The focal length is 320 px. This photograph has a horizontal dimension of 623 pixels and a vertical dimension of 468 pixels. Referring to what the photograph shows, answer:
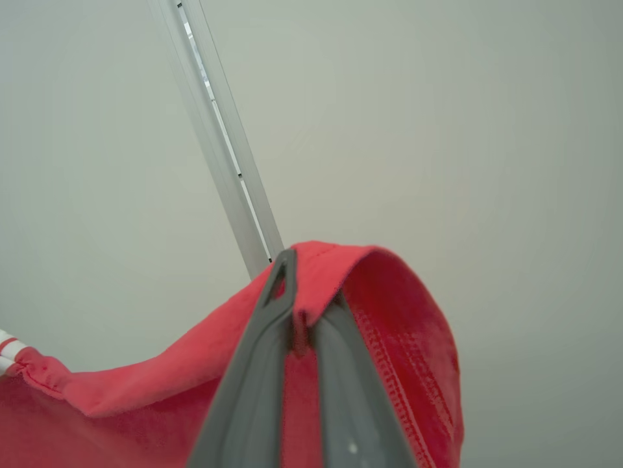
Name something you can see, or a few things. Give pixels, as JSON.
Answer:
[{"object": "red stitched hem", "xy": [395, 363]}]

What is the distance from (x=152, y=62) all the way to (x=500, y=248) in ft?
1.967

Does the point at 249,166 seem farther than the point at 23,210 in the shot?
No

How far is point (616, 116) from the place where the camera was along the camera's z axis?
1.200 ft

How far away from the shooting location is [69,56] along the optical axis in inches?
21.50

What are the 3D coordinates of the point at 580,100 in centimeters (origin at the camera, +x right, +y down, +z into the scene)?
(30.6, -15.2, 37.1)

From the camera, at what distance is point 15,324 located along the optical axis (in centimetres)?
79.4

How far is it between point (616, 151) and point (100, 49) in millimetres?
769

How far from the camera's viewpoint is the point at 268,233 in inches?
20.70

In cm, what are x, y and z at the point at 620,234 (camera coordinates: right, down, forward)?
(36.9, 0.1, 39.3)

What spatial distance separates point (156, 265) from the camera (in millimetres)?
610

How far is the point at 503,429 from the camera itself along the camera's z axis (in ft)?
1.628

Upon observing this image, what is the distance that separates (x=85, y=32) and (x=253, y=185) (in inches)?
16.43

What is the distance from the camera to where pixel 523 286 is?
0.438 meters

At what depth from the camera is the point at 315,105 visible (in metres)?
0.454

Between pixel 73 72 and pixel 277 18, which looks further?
pixel 73 72

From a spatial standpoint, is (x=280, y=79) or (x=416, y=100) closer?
(x=416, y=100)

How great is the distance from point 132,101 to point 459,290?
0.611m
